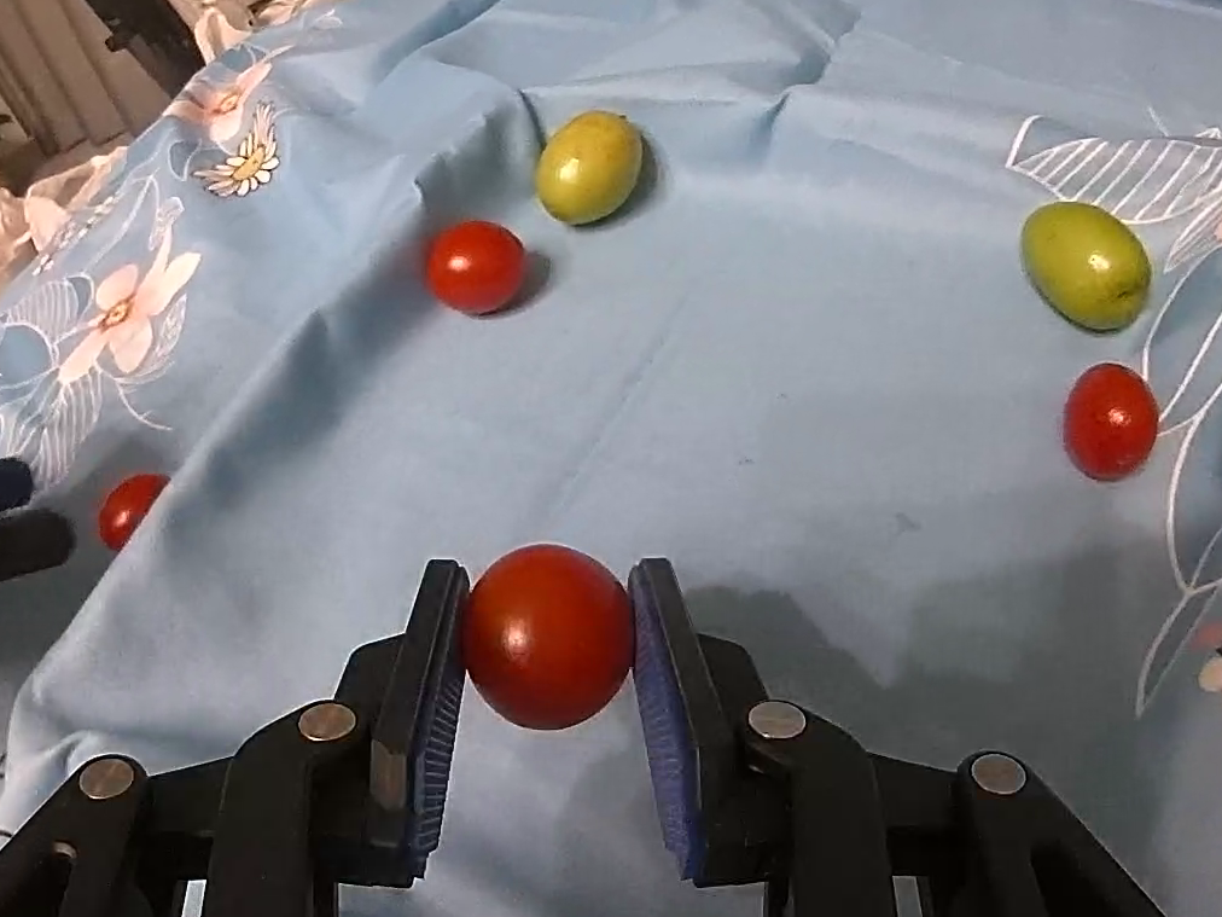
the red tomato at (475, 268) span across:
33 millimeters.
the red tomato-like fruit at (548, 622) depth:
107 millimeters.
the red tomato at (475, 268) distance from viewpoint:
234 millimeters.
